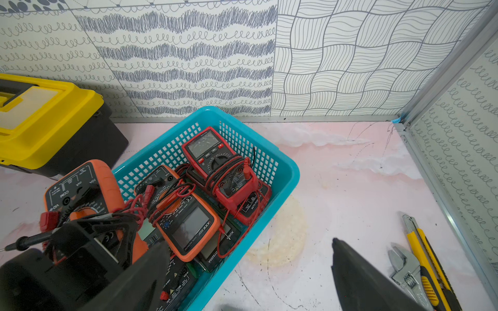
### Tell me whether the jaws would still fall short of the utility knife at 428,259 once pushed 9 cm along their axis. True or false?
true

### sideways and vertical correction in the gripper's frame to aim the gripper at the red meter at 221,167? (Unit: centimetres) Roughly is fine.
The in-plane displacement from the gripper axis to the red meter at 221,167 amounts to 5 cm left and 7 cm down.

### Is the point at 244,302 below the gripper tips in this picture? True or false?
True.

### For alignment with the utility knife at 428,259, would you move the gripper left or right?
Should be right.

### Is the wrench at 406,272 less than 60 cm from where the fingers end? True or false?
true

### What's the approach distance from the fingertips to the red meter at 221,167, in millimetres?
202 mm ahead.

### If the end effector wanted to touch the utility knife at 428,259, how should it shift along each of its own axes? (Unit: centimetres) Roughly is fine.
Go 31 cm right, 19 cm down and 13 cm forward.

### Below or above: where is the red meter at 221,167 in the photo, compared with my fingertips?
In the photo, the red meter at 221,167 is above the fingertips.

